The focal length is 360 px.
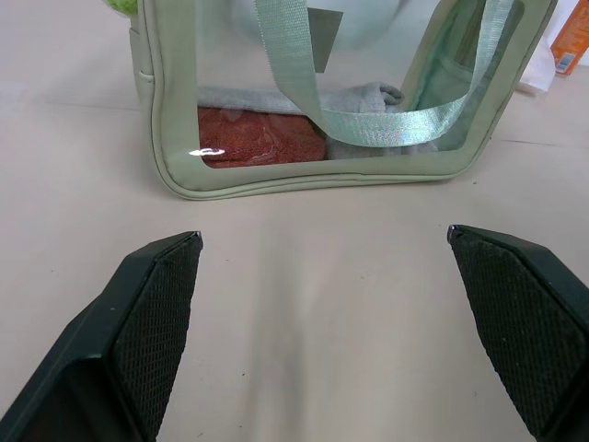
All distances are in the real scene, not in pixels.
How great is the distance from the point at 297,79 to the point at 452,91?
133 millimetres

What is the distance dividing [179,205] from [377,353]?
135 millimetres

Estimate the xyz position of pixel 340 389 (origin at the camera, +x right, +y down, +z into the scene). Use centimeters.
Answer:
(1.9, 7.0, 14.9)

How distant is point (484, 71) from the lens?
236 mm

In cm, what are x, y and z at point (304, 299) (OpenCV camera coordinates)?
(0.5, 3.9, 18.1)

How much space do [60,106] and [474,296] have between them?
0.997ft

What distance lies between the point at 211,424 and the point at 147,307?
84 mm

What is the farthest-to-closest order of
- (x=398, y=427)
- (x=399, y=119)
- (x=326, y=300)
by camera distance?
(x=399, y=119), (x=326, y=300), (x=398, y=427)

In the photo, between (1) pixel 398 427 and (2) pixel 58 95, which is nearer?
(1) pixel 398 427

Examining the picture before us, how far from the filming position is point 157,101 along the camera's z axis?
7.64 inches

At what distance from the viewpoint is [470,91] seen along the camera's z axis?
240 mm

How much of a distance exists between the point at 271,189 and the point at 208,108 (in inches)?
2.54

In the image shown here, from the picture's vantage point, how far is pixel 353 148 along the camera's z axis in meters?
0.262

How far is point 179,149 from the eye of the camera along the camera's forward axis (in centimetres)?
21.6

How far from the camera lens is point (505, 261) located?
0.076 metres

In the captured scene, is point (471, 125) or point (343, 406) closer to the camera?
point (343, 406)

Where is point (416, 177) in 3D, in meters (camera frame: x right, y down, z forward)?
(0.094, -0.034, 0.281)

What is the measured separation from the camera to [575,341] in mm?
58

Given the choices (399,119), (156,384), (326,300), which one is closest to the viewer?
(156,384)

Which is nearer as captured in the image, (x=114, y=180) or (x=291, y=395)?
(x=291, y=395)

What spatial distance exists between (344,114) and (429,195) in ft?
0.323

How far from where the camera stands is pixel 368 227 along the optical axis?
234mm

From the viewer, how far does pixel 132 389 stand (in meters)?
0.061
